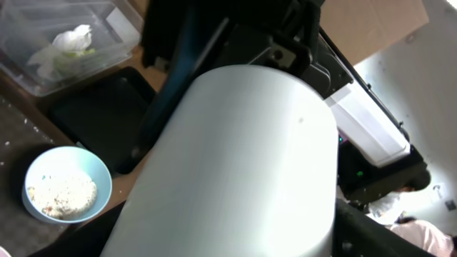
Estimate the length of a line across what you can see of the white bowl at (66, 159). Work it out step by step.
Actual size ≈ 11.9 cm
Opposite edges: (67, 146), (67, 223)
Size in the image = 223 - 146 = 77 px
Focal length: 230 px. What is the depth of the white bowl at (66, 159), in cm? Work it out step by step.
Distance from the camera = focal length * actual size / size in the image = 230 * 11.9 / 77 = 35.5 cm
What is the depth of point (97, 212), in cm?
37.7
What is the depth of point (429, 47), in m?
1.97
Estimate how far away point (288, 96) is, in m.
0.09
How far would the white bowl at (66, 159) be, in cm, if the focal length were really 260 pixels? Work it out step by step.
Distance from the camera = focal length * actual size / size in the image = 260 * 11.9 / 77 = 40.2 cm
